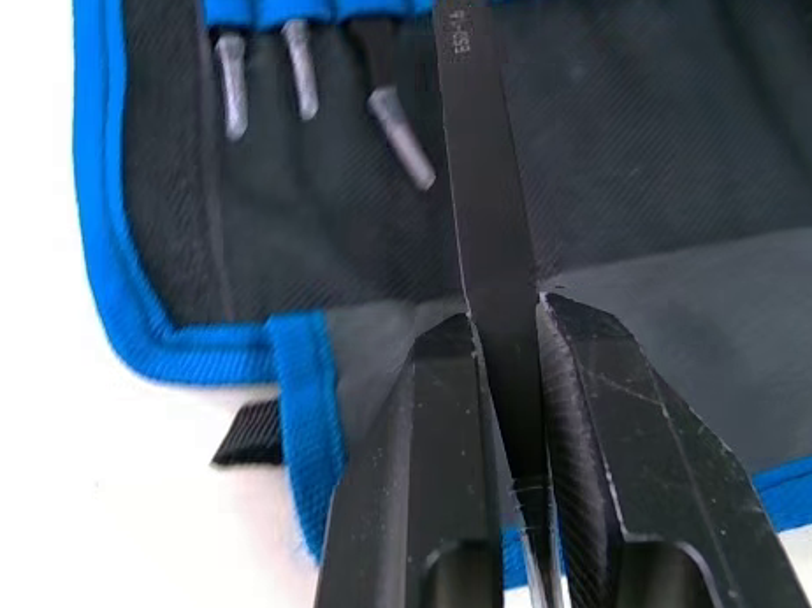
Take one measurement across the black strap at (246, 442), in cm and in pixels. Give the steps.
Actual span ≈ 1.0 cm
Edges: (246, 405), (246, 464)
Span in pixels = 464 - 405 = 59 px
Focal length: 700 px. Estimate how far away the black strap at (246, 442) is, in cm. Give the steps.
Depth = focal length · actual span / span in pixels = 700 · 1.0 / 59 = 11.9 cm
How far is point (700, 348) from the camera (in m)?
0.135
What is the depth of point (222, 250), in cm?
13.3
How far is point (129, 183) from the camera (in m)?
0.138
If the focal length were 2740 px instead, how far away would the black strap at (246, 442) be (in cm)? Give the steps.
Depth = focal length · actual span / span in pixels = 2740 · 1.0 / 59 = 46.4 cm
